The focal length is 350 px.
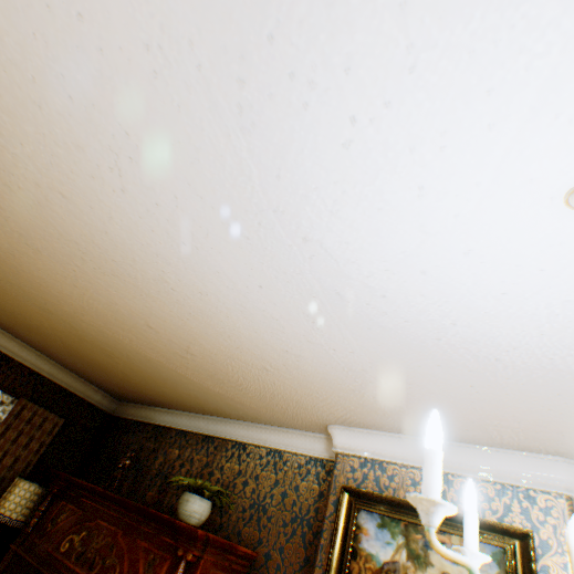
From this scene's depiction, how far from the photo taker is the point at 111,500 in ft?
12.6

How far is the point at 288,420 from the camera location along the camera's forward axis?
3966 mm

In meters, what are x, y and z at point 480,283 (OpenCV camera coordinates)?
(0.84, -0.02, 1.55)

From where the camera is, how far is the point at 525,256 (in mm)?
1375

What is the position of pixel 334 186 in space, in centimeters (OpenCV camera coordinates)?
(19, -40, 138)

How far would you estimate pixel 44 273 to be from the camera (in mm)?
2888

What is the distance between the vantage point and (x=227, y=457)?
4464 millimetres

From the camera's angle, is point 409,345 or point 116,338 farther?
point 116,338

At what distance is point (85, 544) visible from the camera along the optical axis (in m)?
3.58

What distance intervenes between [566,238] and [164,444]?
5.29m

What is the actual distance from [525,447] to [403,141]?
8.58ft

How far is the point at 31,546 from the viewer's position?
3.85 meters

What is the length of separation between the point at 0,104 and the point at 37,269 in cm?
165

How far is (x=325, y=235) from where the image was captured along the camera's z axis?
5.25ft

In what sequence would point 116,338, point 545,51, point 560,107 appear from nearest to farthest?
point 545,51
point 560,107
point 116,338

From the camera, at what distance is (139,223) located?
1956mm

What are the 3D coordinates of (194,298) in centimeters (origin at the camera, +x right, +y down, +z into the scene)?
(-64, 7, 243)

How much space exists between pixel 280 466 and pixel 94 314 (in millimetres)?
2579

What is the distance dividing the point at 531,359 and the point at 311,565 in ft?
9.15

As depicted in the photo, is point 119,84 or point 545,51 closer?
point 545,51

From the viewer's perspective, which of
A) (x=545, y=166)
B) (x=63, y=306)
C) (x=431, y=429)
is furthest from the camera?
(x=63, y=306)

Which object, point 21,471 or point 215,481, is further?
point 21,471

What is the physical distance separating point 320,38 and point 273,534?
4139 millimetres
